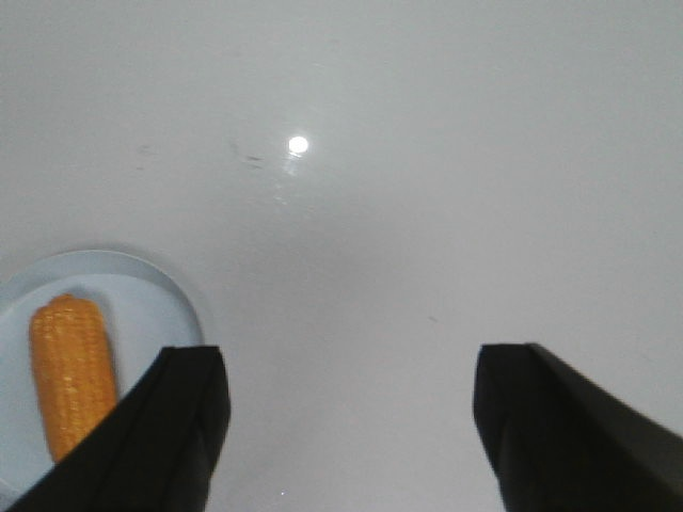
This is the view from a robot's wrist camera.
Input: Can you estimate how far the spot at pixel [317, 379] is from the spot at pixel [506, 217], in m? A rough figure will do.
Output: 0.20 metres.
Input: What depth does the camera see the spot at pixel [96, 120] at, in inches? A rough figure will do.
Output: 17 inches.
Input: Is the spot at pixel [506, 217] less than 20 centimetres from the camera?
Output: No.
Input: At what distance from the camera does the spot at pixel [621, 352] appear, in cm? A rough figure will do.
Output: 40 centimetres.
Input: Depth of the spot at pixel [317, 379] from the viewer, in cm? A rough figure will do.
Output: 38 centimetres.
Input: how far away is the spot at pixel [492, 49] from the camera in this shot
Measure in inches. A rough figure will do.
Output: 19 inches.
